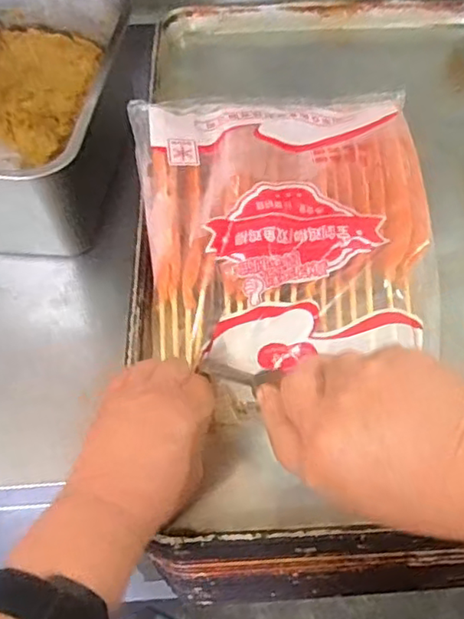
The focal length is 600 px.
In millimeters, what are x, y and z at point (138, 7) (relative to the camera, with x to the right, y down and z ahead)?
(-153, -506, 1062)

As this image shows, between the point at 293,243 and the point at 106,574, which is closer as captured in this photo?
the point at 106,574

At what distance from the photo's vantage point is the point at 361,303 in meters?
0.462

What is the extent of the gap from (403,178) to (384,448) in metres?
0.325

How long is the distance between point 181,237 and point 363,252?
0.475 feet

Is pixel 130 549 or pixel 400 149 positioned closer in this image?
pixel 130 549

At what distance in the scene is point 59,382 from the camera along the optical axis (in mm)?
643

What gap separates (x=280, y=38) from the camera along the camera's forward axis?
2.319ft

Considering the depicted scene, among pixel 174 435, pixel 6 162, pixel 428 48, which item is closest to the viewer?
pixel 174 435

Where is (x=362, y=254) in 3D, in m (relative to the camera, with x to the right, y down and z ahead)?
(0.105, -0.043, 0.474)

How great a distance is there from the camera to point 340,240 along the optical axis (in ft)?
1.537

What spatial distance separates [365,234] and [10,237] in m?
0.439

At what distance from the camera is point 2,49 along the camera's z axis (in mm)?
849

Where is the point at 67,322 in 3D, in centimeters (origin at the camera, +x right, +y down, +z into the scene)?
(-18.0, 1.6, 68.0)

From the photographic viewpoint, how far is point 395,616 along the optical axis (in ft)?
3.833

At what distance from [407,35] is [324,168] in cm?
30.2

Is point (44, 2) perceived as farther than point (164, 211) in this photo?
Yes

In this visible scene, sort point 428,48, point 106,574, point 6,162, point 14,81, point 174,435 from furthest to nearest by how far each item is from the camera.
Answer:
point 14,81
point 428,48
point 6,162
point 174,435
point 106,574

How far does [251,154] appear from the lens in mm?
510

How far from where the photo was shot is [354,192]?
49.9 cm

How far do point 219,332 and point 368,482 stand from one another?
0.234m

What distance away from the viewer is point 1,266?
0.730m

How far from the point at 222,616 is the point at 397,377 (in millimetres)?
1150
